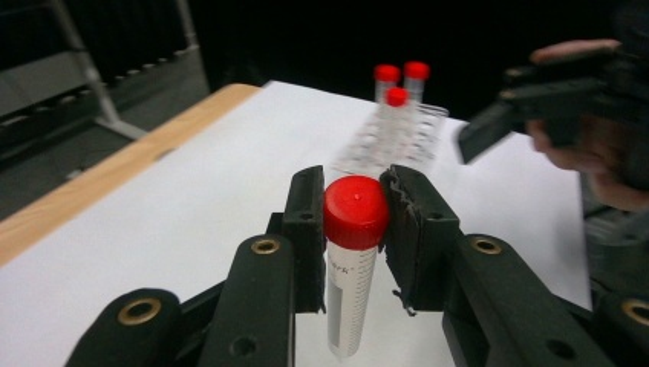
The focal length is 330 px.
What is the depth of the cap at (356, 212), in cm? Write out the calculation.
Real span ≈ 2.1 cm
Endpoints: (356, 176), (356, 250)
Apparent span = 250 − 176 = 74 px
Depth = focal length × real span ÷ apparent span = 330 × 2.1 ÷ 74 = 9.4 cm
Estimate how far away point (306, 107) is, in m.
0.549
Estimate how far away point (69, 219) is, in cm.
39.1
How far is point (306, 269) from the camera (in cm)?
7.8
